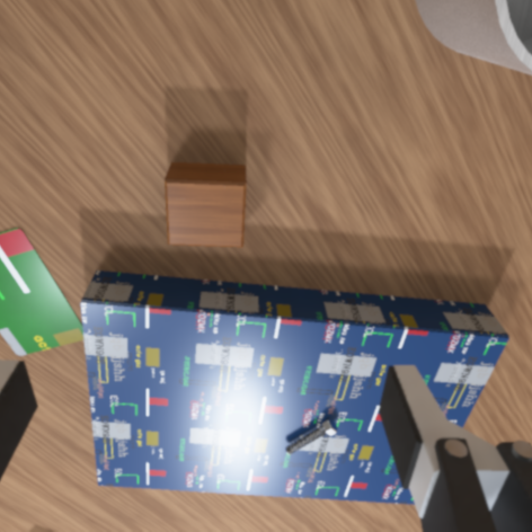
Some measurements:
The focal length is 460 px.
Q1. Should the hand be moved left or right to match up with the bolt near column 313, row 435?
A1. Right, judging by the image.

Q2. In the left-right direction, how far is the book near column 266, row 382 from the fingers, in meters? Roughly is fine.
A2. Something like 0.02 m right.

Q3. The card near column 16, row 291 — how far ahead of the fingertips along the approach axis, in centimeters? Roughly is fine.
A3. Around 14 cm forward.

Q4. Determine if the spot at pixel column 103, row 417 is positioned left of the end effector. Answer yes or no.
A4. Yes

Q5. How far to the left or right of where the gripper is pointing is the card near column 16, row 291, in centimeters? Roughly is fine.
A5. It comes to 13 cm left.

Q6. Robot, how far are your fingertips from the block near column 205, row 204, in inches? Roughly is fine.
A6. The gap is 4 in.

